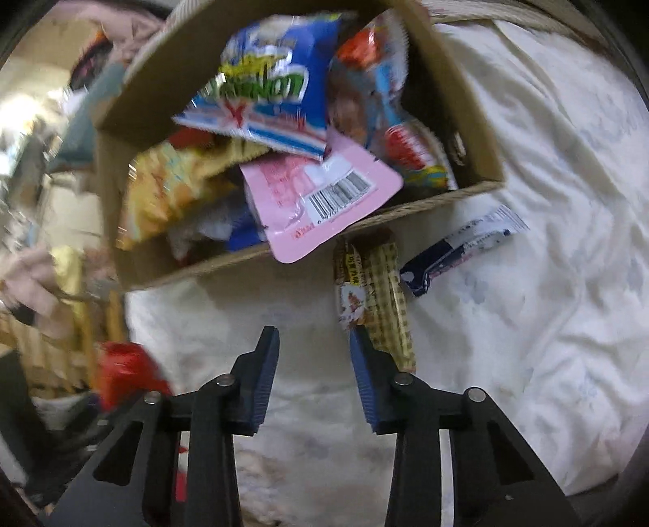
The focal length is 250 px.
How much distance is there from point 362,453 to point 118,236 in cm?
28.6

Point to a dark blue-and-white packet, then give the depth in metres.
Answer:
(458, 248), 0.129 metres

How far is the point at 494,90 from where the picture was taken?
0.386ft

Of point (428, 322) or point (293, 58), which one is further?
point (428, 322)

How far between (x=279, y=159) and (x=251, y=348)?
0.533 ft

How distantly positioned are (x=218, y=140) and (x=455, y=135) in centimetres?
14.8

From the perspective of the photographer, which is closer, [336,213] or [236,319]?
[336,213]

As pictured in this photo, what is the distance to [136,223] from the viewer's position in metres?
0.158

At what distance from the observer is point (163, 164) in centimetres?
16.1

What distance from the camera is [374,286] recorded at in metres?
0.153

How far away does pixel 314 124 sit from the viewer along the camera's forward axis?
107 mm

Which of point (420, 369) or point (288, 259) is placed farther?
point (420, 369)

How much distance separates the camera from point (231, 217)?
18.9cm

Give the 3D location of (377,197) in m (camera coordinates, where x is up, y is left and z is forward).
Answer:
(0.028, -0.025, 0.093)

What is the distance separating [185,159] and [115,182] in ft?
0.341

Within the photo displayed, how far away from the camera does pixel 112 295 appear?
1.216 m

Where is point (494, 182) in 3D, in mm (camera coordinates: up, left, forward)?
(33, -67, 71)

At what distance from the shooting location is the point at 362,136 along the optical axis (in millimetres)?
115

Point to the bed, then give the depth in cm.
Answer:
(527,284), 11.6 cm

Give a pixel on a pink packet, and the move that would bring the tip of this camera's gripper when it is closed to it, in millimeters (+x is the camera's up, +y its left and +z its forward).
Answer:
(317, 202), offset (66, 0, -23)

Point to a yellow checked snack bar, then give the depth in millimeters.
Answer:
[377,300], 152 millimeters
